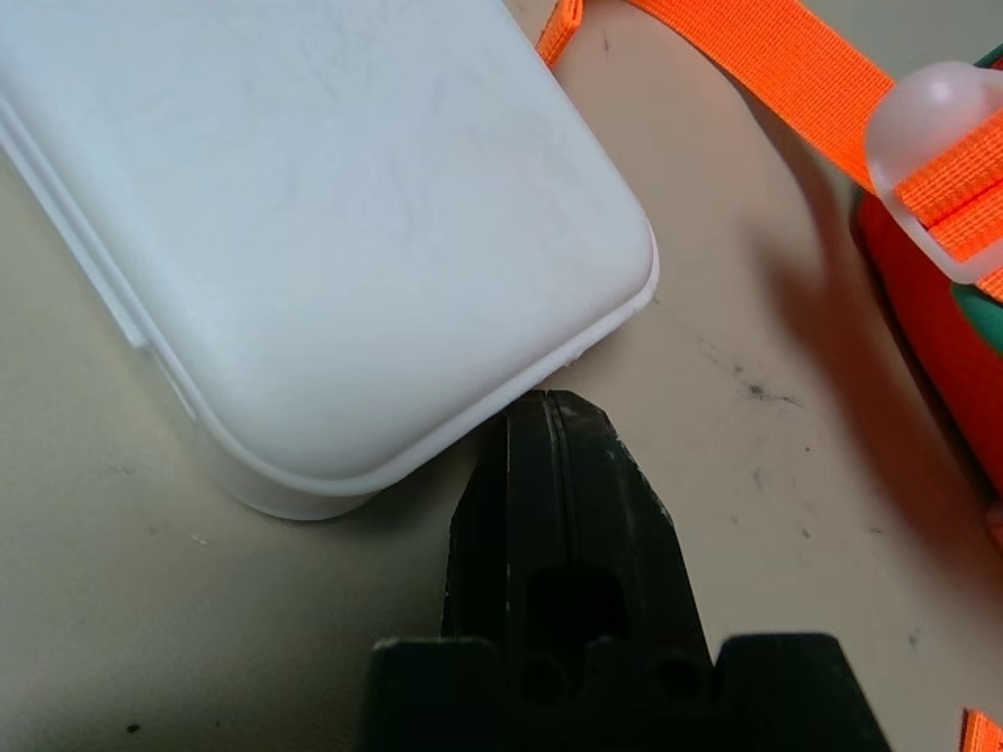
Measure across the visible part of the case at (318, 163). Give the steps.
Physical span ≈ 9.0 cm
Edges: (104, 302), (522, 33)
Span in the image = sqrt((522 - 104)^2 + (302 - 33)^2) = 497 px
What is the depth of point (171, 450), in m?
0.10
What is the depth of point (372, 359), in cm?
8.9
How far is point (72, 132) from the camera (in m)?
0.09
